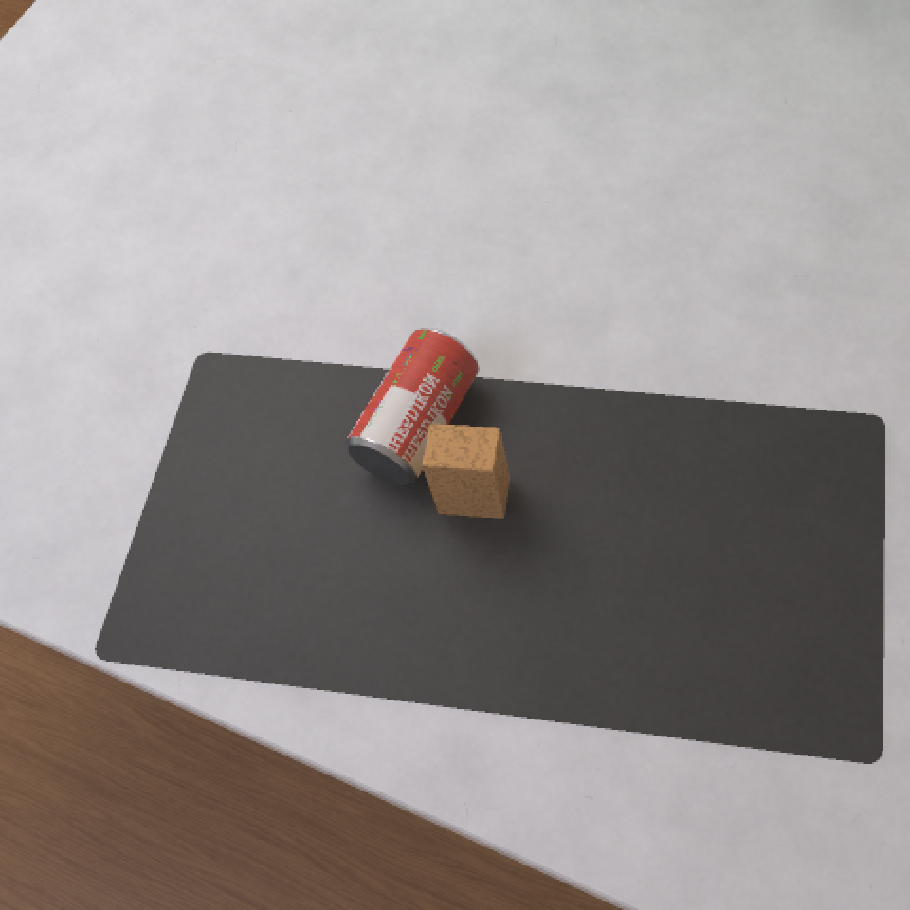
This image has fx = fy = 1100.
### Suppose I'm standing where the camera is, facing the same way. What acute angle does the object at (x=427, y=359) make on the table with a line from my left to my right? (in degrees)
62

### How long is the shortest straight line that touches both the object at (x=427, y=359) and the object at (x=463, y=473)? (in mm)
10

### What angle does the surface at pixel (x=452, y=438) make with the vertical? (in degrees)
90

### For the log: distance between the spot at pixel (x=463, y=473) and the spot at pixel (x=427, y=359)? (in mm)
120

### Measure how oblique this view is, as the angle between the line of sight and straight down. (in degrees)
29

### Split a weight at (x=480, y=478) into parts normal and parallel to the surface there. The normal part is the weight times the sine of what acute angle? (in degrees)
2

